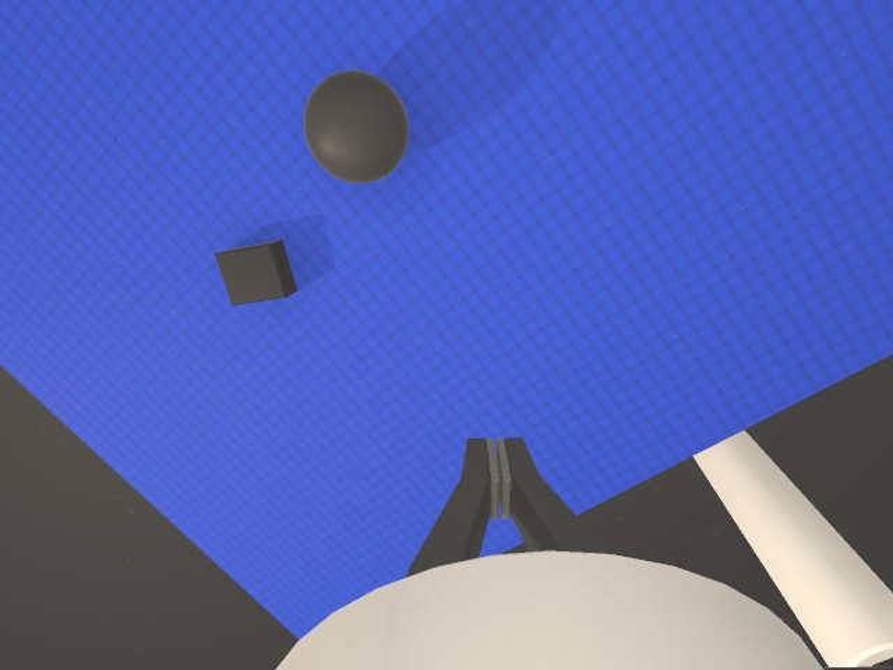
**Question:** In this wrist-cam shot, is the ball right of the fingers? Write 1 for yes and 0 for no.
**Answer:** 0

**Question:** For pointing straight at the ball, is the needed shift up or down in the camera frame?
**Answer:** Up.

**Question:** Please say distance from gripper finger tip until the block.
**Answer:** 0.28 m.

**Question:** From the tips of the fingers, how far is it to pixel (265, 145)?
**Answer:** 0.31 m.

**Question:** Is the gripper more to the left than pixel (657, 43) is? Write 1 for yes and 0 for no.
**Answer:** 1

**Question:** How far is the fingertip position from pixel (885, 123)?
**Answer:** 0.35 m.

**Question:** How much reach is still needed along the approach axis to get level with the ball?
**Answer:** 0.18 m.

